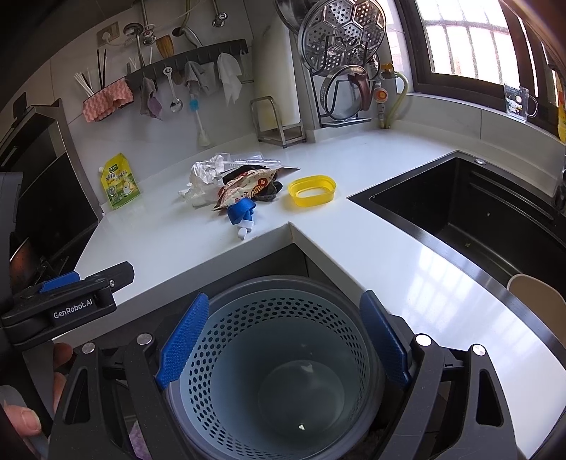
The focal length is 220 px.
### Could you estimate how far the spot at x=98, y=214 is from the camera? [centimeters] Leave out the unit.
56.1

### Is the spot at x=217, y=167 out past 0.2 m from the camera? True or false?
True.

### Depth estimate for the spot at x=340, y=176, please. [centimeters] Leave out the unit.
37.5

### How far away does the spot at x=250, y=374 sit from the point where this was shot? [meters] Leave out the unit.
0.382

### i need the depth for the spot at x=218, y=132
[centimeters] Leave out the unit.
69.2

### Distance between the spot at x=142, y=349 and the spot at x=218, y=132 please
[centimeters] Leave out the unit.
78.8

